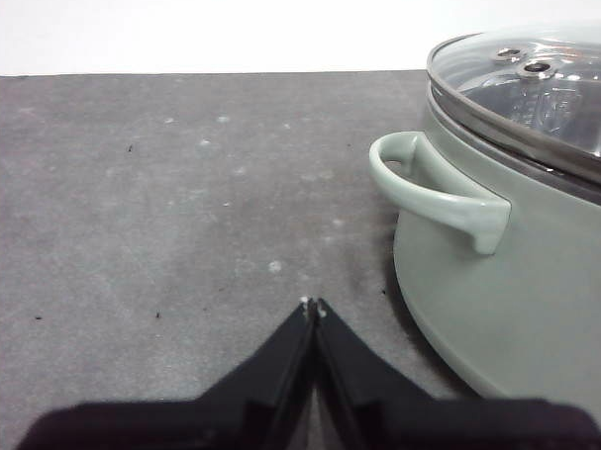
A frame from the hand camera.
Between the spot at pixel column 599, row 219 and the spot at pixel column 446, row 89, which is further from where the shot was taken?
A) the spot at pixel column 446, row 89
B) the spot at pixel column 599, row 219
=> A) the spot at pixel column 446, row 89
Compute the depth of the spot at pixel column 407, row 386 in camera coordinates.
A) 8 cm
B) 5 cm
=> A) 8 cm
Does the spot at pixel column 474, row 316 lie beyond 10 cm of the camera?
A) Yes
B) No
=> A) Yes
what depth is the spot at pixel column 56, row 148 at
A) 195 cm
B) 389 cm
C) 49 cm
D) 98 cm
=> C) 49 cm
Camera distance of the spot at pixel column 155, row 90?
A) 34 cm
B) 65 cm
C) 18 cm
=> B) 65 cm
